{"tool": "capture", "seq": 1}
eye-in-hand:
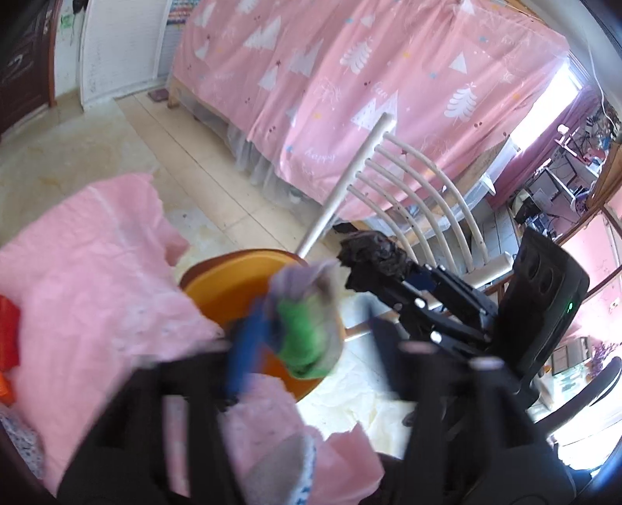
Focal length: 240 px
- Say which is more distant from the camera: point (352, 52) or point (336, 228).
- Point (336, 228)
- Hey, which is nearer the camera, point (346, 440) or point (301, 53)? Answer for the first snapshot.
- Point (346, 440)
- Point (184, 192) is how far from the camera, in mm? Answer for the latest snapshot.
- 1104 millimetres
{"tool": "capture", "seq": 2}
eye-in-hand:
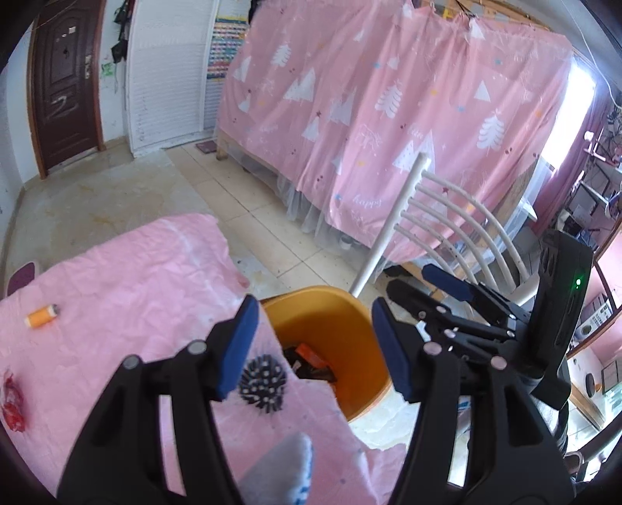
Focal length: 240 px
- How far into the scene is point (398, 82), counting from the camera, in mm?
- 882 millimetres
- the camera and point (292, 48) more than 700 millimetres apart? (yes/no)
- Yes
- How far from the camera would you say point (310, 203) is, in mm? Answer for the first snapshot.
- 1290 millimetres
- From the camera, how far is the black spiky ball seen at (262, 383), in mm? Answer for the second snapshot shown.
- 167 millimetres
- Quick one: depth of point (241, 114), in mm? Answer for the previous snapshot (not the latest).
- 1119 millimetres
